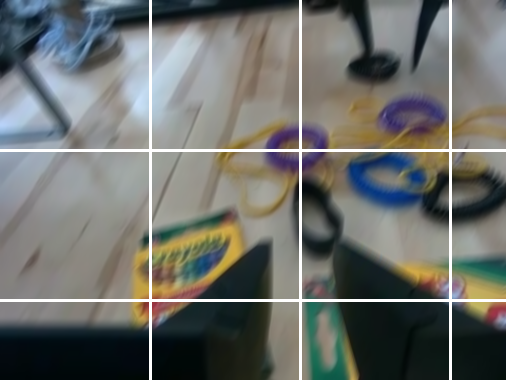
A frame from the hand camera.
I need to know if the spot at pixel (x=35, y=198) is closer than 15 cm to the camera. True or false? False.
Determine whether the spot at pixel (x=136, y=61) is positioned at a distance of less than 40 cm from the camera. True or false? False.
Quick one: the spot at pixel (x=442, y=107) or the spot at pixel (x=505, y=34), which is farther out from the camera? The spot at pixel (x=505, y=34).
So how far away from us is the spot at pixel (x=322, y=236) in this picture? About 22.4 cm.
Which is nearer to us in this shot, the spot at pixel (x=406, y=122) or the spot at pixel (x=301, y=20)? The spot at pixel (x=406, y=122).
